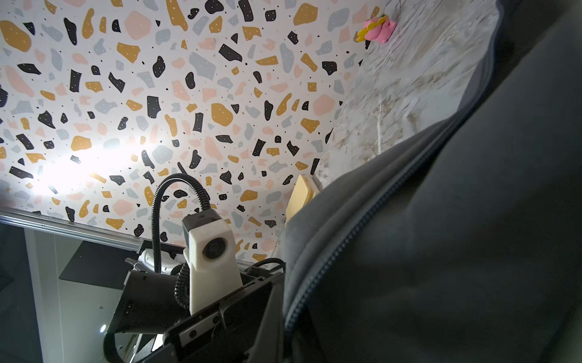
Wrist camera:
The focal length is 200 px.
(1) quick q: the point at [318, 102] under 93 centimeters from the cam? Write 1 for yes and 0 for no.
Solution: 1
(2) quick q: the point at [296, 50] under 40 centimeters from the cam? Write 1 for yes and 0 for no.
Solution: 0
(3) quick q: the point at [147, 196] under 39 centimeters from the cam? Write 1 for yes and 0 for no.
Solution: 0
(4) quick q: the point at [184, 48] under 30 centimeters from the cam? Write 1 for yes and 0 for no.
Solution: 0
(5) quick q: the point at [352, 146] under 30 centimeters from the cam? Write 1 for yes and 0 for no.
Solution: 0
